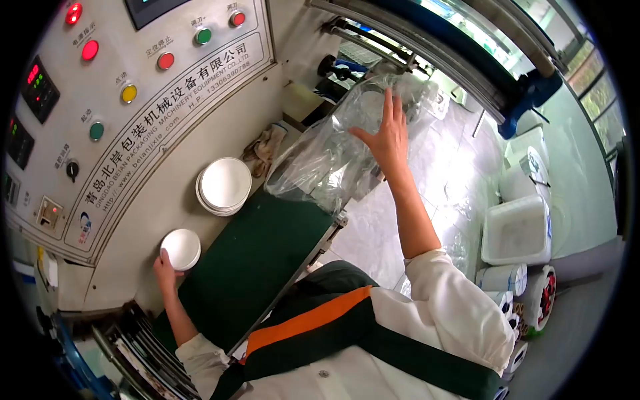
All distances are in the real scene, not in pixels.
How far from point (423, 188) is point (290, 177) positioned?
1373 mm

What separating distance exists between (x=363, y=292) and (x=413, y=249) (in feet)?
0.501

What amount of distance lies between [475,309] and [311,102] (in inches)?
25.92

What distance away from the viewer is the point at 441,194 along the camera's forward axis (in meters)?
1.535

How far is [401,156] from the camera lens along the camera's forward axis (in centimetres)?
33.9

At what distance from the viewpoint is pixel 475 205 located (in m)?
1.509

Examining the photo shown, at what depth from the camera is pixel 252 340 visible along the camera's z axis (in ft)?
0.810

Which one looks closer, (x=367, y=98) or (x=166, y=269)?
(x=166, y=269)

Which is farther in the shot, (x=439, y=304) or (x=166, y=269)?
(x=166, y=269)

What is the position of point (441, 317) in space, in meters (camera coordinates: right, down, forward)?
(0.131, 0.135, 0.156)

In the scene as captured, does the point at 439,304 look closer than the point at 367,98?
Yes

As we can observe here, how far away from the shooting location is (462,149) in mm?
1749

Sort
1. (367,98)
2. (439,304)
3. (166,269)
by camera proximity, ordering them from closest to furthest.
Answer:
(439,304)
(166,269)
(367,98)

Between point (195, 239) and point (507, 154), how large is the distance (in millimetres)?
3033

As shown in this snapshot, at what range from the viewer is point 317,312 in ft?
0.834

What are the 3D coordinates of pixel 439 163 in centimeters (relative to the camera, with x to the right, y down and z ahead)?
(111.6, -23.3, 163.5)

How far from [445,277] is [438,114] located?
1604 mm

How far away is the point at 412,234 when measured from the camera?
34.0 centimetres

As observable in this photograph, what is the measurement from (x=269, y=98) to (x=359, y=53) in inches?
69.00

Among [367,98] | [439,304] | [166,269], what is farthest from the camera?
[367,98]

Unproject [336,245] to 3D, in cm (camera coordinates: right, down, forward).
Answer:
(12.3, 38.2, 135.0)

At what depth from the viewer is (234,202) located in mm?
446

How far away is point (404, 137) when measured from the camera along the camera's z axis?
1.146 feet
